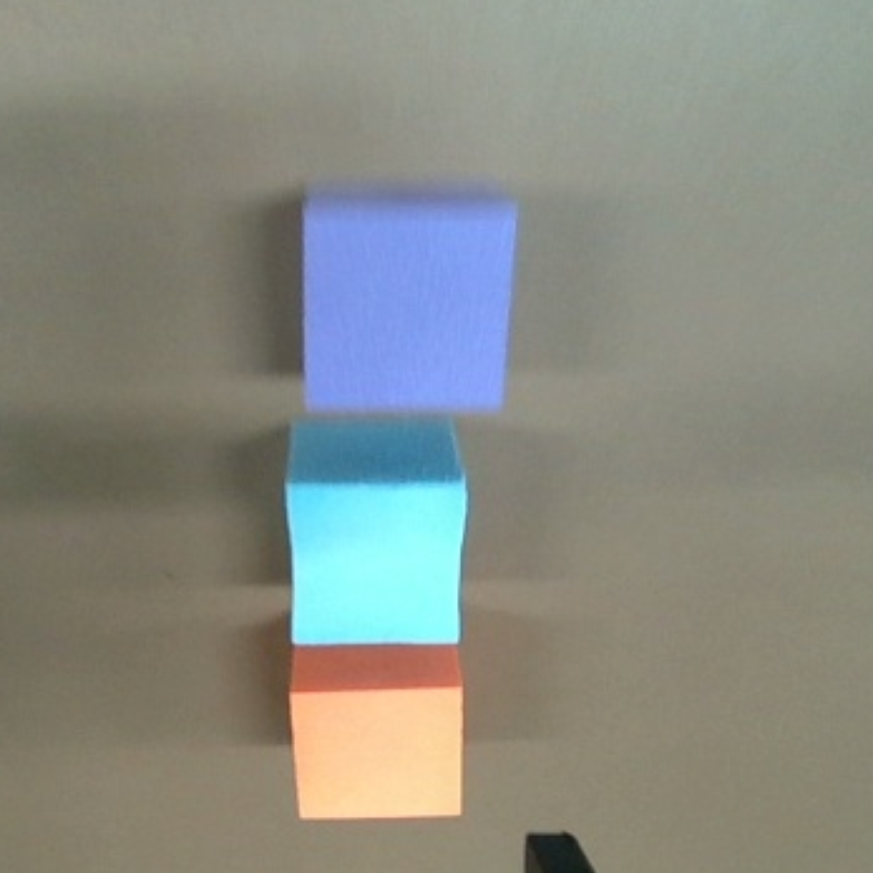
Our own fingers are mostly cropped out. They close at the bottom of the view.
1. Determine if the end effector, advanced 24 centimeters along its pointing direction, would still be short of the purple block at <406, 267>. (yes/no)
No.
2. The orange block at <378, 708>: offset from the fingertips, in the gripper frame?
4.0 centimeters to the right, 3.9 centimeters down, 18.7 centimeters forward.
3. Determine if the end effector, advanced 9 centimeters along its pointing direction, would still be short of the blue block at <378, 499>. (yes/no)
Yes.
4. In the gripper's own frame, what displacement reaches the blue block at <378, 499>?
3.7 centimeters to the right, 4.1 centimeters up, 15.8 centimeters forward.
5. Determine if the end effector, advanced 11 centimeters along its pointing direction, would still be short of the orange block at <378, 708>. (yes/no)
Yes.
